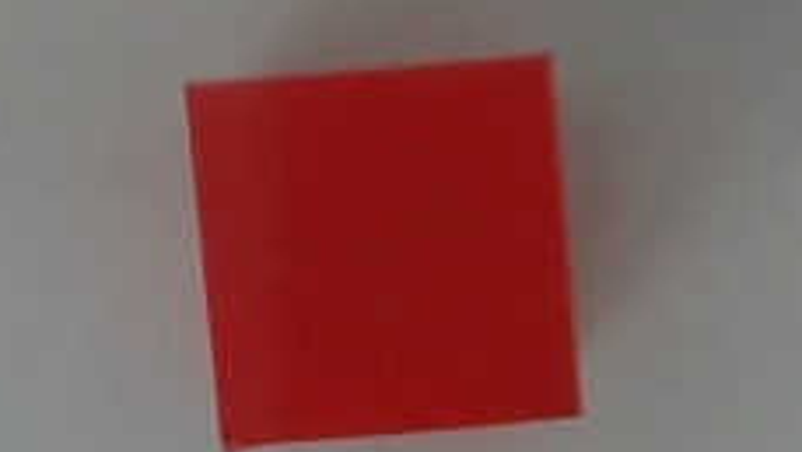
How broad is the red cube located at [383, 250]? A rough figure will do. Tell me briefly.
About 5 centimeters, judging by the image.
